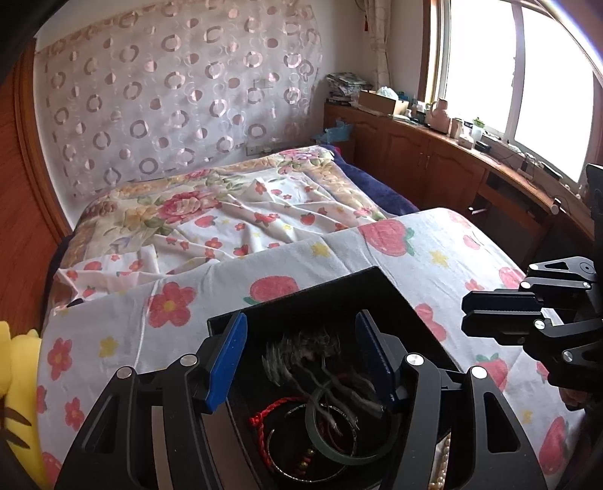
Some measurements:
1. Does the surface at [360, 413] lie beyond 8 cm of the camera?
Yes.
2. Is the surface at [164, 213] set back farther from the camera than the surface at [451, 90]?
No.
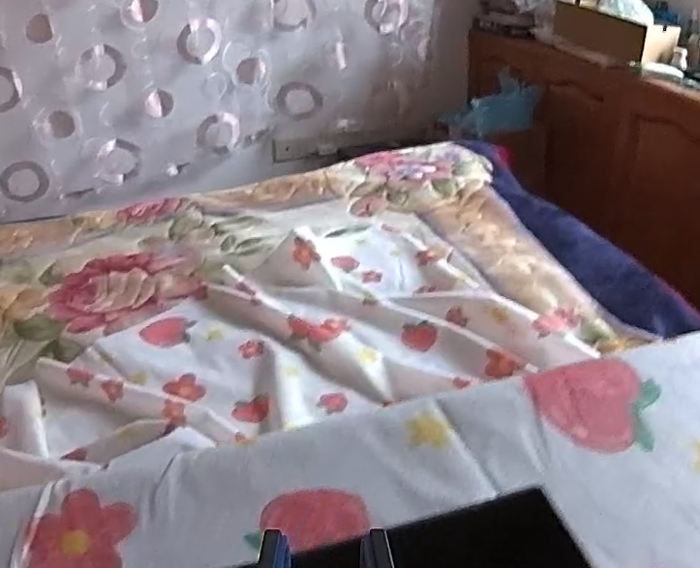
3. Does the surface at [191, 282] lie beyond 200 cm of the camera?
No.
4. Is the surface at [14, 151] set back farther from the camera than the surface at [8, 446]?
Yes.
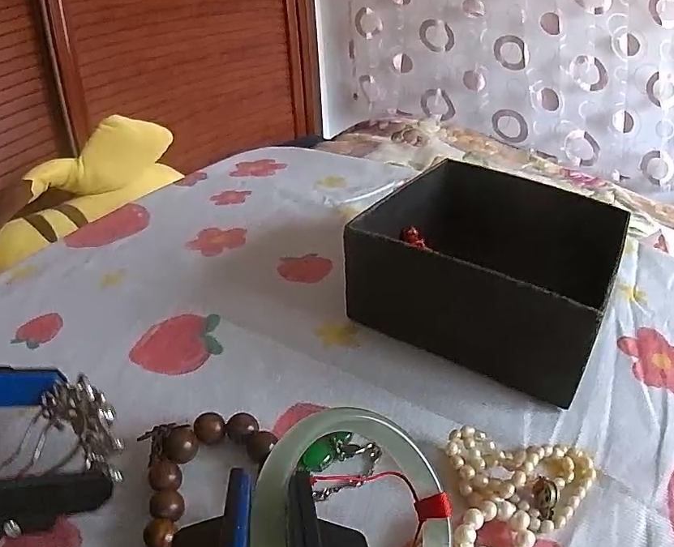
5. Does the surface at [105, 355] lie beyond 11 cm of the camera?
Yes.
6. Is the surface at [178, 318] set back farther from the camera than the surface at [90, 476]?
Yes.
